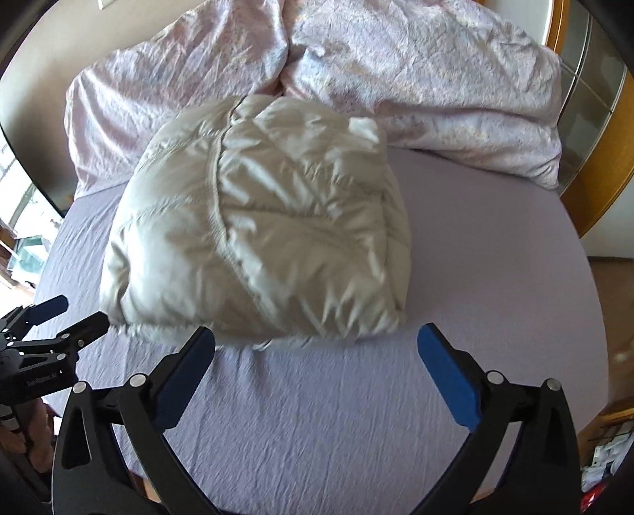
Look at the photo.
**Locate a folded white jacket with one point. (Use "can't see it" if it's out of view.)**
(254, 222)

